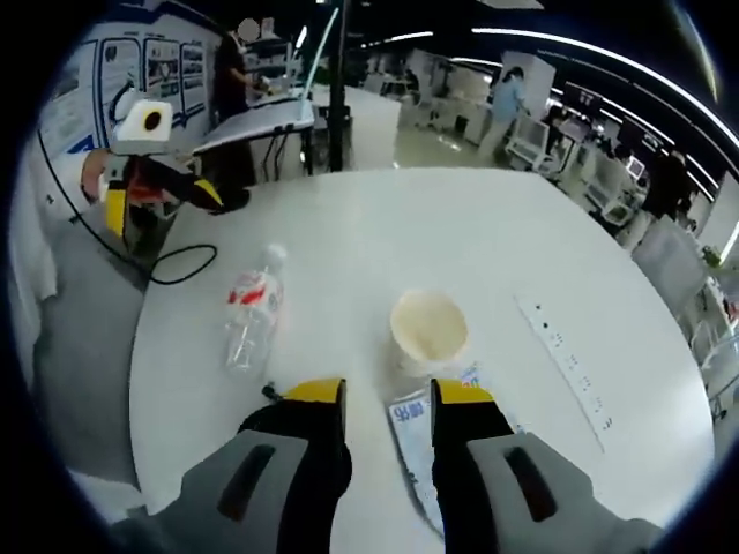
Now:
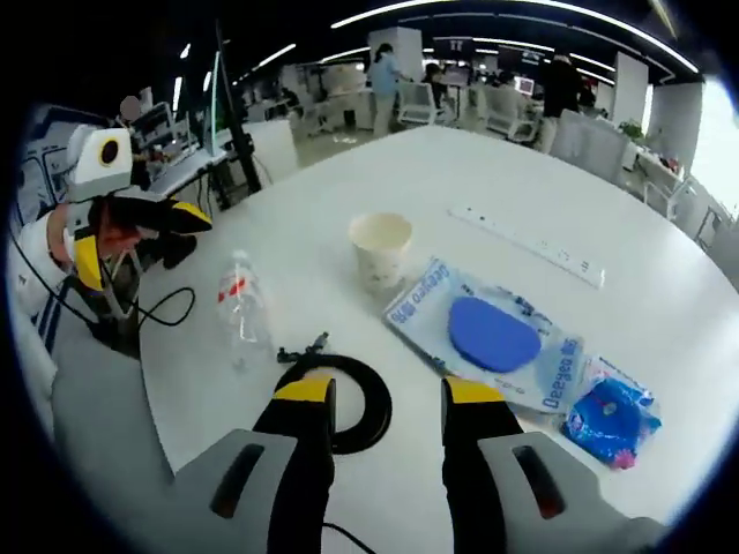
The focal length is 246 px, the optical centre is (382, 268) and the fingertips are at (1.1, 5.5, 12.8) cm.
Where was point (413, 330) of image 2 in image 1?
[408, 435]
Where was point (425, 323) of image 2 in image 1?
[423, 434]
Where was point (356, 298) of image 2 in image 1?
[372, 370]
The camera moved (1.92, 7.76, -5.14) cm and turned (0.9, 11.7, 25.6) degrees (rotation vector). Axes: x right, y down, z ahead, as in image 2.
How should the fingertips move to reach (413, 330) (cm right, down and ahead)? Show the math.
Same point in image 1: (408, 435)
Lens distortion: too large to triangulate
Estimated depth ≈ 24.5 cm
Right of the camera ≈ 3.2 cm
Down from the camera ≈ 6.4 cm
Offset = (right, down, depth) - fingertips = (3.2, 6.4, 24.5) - (1.1, 5.5, 12.8) = (2.1, 0.9, 11.7) cm
Would the fingertips close on that exact spot? no
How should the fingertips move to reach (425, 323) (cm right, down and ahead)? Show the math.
Same point in image 1: (423, 434)
Lens distortion: too large to triangulate
Estimated depth ≈ 25.3 cm
Right of the camera ≈ 4.5 cm
Down from the camera ≈ 5.9 cm
Offset = (right, down, depth) - fingertips = (4.5, 5.9, 25.3) - (1.1, 5.5, 12.8) = (3.4, 0.4, 12.5) cm
Would the fingertips close on that exact spot? no
